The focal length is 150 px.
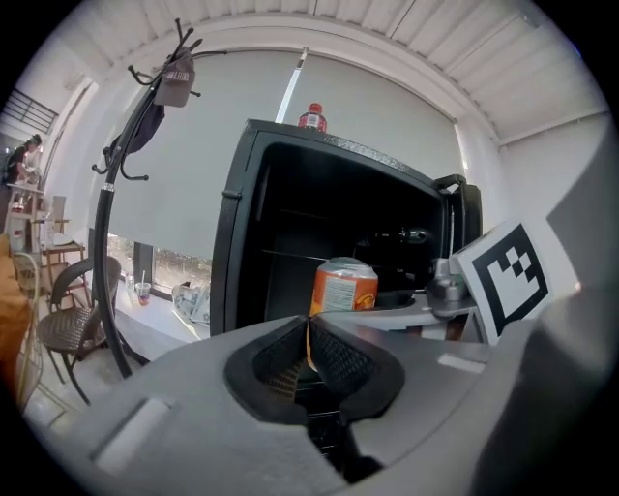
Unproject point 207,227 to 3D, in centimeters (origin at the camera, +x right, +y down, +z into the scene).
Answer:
(-53.1, -9.6, 67.0)

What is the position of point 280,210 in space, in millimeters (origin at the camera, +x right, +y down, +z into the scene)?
(-93, -115, 469)

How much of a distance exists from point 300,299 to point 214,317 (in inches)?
14.39

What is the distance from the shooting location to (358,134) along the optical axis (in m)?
0.78

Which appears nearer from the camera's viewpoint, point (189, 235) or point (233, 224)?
point (233, 224)

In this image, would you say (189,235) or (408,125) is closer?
(189,235)

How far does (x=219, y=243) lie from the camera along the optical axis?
0.15 m

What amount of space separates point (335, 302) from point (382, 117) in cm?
132.1

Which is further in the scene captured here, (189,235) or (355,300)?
(189,235)

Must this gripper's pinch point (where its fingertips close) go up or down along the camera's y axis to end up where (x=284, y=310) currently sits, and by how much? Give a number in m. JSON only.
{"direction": "down", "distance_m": 0.173}

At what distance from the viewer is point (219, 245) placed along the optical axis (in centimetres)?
14.9

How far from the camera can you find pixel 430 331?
76mm

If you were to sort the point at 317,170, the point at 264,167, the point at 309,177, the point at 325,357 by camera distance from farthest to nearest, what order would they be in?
the point at 309,177
the point at 317,170
the point at 264,167
the point at 325,357

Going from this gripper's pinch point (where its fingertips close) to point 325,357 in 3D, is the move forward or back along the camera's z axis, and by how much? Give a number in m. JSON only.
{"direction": "back", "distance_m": 0.023}

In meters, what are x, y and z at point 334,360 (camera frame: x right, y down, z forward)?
(0.016, 0.074, 0.079)

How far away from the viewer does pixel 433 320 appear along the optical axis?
0.07m

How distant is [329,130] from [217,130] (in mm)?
683

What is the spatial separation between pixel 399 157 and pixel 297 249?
38.69 inches

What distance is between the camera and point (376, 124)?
0.80 m

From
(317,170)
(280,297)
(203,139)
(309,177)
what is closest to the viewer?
(317,170)

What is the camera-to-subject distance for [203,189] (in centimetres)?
65.9

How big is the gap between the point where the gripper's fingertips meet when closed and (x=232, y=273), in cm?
10.6

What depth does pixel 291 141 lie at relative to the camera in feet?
0.54

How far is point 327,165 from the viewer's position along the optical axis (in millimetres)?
198

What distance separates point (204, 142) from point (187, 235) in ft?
1.82

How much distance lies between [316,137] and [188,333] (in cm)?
91.1

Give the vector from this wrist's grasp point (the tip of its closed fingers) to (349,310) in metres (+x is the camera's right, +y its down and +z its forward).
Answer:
(0.026, 0.001, 0.005)
